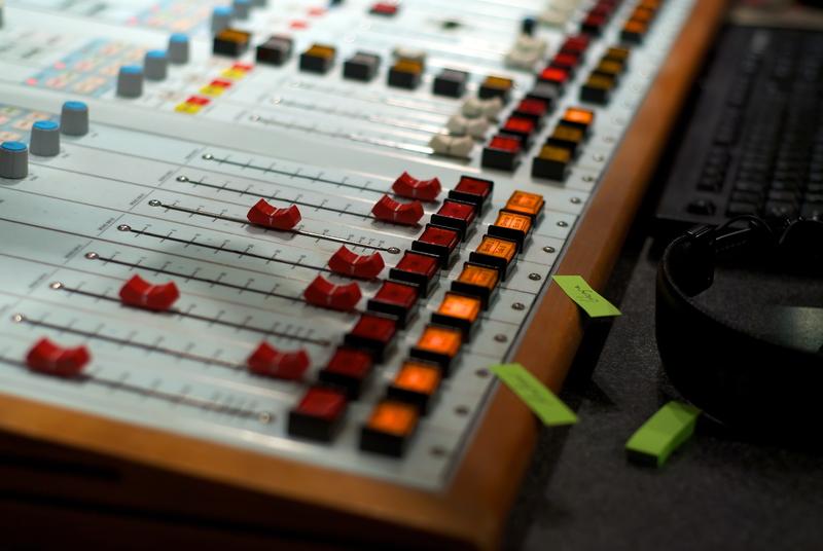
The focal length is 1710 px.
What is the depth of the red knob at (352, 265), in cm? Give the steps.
Edge pixels: (329, 258), (384, 268)
Physical span ≈ 2.5 cm
Apparent span = √((384 − 329)² + (268 − 258)²) = 56 px
Depth = focal length × physical span ÷ apparent span = 1710 × 2.5 ÷ 56 = 76.3 cm
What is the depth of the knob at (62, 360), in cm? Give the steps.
Edge pixels: (27, 352), (88, 364)
Physical span ≈ 2.4 cm
Apparent span = √((88 − 27)² + (364 − 352)²) = 62 px
Depth = focal length × physical span ÷ apparent span = 1710 × 2.4 ÷ 62 = 66.2 cm
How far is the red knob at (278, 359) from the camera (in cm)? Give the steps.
Edge pixels: (248, 356), (308, 369)
Physical span ≈ 2.4 cm
Apparent span = √((308 − 248)² + (369 − 356)²) = 61 px
Depth = focal length × physical span ÷ apparent span = 1710 × 2.4 ÷ 61 = 67.3 cm
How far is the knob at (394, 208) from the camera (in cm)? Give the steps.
Edge pixels: (373, 206), (423, 216)
Physical span ≈ 2.5 cm
Apparent span = √((423 − 373)² + (216 − 206)²) = 51 px
Depth = focal length × physical span ÷ apparent span = 1710 × 2.5 ÷ 51 = 83.8 cm
